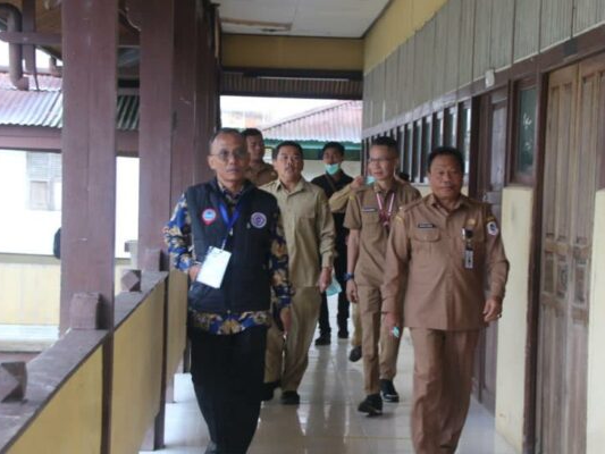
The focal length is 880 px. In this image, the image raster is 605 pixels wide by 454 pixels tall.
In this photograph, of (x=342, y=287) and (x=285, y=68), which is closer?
(x=342, y=287)

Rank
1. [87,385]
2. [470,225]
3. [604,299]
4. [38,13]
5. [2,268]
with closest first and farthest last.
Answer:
[87,385]
[604,299]
[470,225]
[38,13]
[2,268]

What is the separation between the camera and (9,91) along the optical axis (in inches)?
493

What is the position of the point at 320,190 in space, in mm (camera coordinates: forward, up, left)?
(5426, 227, -112)

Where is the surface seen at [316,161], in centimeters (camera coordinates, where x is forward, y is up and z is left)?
(2272, 168, -35)

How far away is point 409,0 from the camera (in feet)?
28.5

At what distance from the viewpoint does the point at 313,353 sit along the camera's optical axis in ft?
24.4

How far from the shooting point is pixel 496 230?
399 centimetres

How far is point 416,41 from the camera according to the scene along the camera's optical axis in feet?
26.8

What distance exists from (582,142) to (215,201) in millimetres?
1638

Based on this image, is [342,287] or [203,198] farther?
[342,287]

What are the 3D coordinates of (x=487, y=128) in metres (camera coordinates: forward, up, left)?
(5.67, 0.64, -1.20)

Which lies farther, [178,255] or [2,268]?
[2,268]

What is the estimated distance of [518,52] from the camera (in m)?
4.74

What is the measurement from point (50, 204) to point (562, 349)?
11.7 meters

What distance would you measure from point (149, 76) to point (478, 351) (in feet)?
9.22

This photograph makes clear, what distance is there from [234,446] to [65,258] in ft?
4.91

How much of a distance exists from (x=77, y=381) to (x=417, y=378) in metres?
1.99

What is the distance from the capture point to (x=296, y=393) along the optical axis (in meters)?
5.71

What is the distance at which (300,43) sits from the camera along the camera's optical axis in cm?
1275

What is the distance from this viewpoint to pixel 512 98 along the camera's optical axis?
488 centimetres

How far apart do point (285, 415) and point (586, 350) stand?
2.25 m

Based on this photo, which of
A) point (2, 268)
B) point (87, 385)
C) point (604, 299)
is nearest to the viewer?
point (87, 385)
